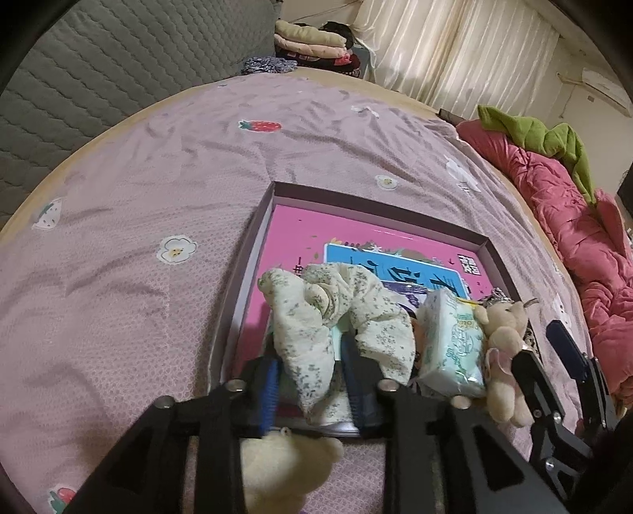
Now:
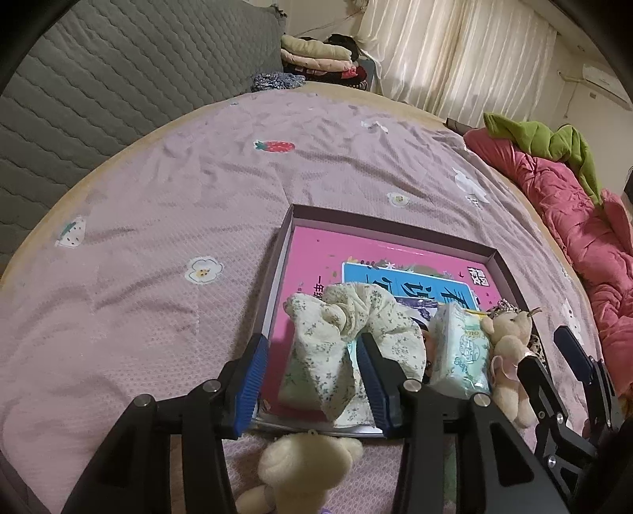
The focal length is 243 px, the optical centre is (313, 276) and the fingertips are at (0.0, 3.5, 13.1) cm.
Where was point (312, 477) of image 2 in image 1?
[288, 479]
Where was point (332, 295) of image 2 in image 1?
[312, 275]
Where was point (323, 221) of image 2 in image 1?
[306, 200]
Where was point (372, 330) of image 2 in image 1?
[355, 316]
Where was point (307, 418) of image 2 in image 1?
[281, 414]
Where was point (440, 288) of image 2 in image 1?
[429, 274]
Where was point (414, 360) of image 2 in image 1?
[401, 351]
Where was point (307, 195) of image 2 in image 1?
[290, 174]
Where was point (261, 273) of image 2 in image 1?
[237, 253]
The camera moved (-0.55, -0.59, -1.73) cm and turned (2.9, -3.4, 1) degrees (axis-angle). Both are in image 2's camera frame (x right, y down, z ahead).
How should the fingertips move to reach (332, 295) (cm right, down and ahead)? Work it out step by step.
Same point in image 1: (312, 275)
Lens distortion: small
Without the rotation = (312, 275) rotated by (-2.9, 3.4, -1) degrees = (327, 287)
Disparity in y = 287 - 295 = -8 px, too small to triangulate
Depth ≈ 16.4 cm
Right of the camera = (x - centre x) × depth / focal length = (332 - 313) × 16.4 / 243 = 1.3 cm
Down from the camera = (y - centre y) × depth / focal length = (295 - 276) × 16.4 / 243 = 1.3 cm
Offset = (right, down, depth) - fingertips = (1.3, 1.3, 16.4) - (0.0, 3.5, 13.1) = (1.3, -2.2, 3.3) cm
Would closing now pinch that exact spot? no
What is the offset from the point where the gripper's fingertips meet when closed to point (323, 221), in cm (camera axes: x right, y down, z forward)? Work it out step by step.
Same point in image 1: (306, 200)
Lens distortion: small
Without the rotation = (306, 200) rotated by (-2.9, 3.4, -1) degrees = (319, 213)
Disparity in y = 213 - 221 = -8 px, too small to triangulate
Depth ≈ 27.9 cm
Right of the camera = (x - centre x) × depth / focal length = (323 - 313) × 27.9 / 243 = 1.1 cm
Down from the camera = (y - centre y) × depth / focal length = (221 - 276) × 27.9 / 243 = -6.3 cm
Offset = (right, down, depth) - fingertips = (1.1, -6.3, 27.9) - (0.0, 3.5, 13.1) = (1.1, -9.8, 14.8) cm
Would closing now pinch that exact spot? no
